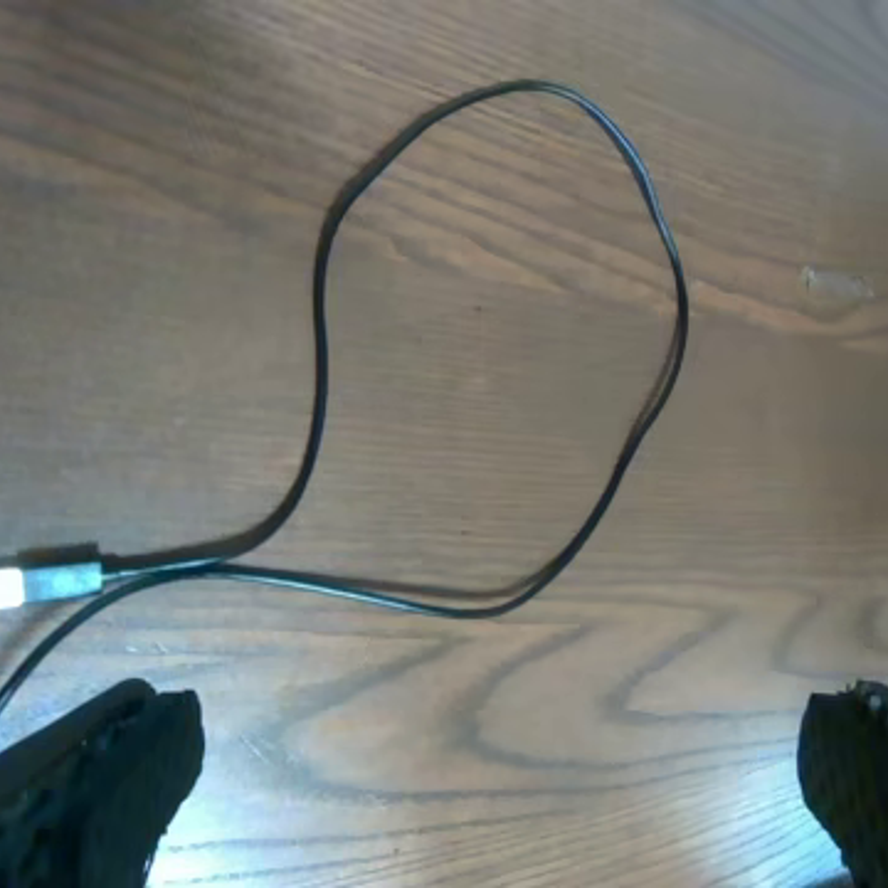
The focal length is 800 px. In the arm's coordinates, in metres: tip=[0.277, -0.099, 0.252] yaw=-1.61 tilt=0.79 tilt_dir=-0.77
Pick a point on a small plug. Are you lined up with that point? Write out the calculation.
Small plug: pixel (53, 575)
Going straight down, the gripper lands at: (126, 584)
Error right in the picture: about -0.026 m
Error up in the picture: about 0.004 m
Picture right, in the arm's axes = (cos(yaw), sin(yaw)) = (cos(-1.61), sin(-1.61)) = (-0.039, -0.999)
Picture up, in the arm's axes = (-sin(yaw), cos(yaw)) = (0.999, -0.039)
Move = error right * picture right + error up * picture up = -0.026 * (-0.039, -0.999) + 0.004 * (0.999, -0.039) = (0.005, 0.026) m
New position = tip + move = (0.277, -0.099) + (0.005, 0.026) = (0.282, -0.073) m
Length of the move = sqrt(0.005^2 + 0.026^2) = 0.026 m
Lined up (within 0.02 m)? 0.026 >= 0.02, so no
